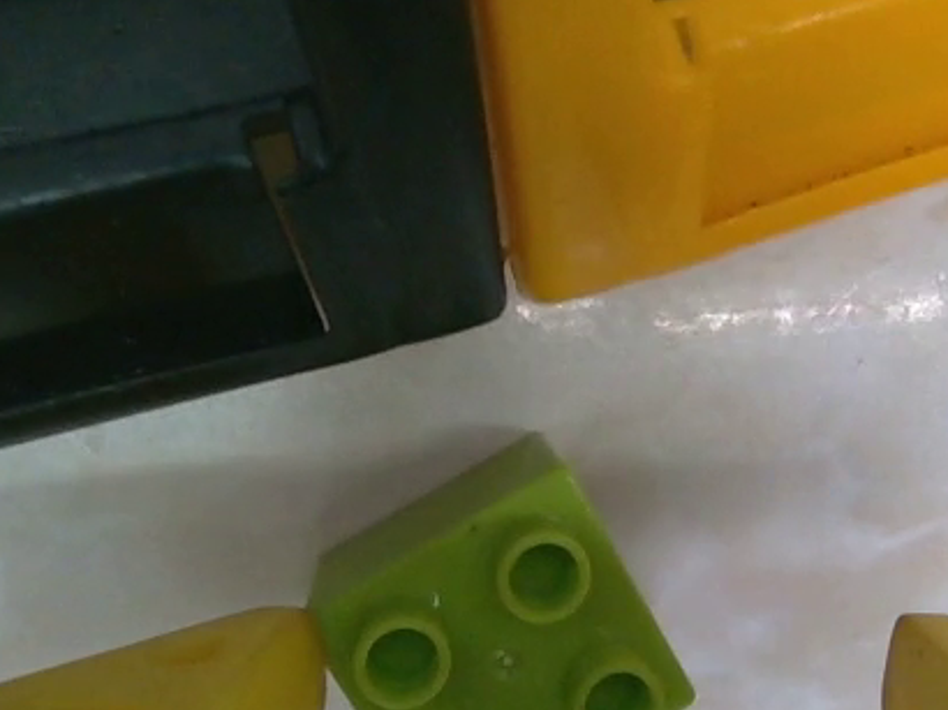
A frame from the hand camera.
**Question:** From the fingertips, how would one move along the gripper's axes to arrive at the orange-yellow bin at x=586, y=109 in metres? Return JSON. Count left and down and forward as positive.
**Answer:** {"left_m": 0.001, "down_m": -0.058, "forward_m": -0.007}

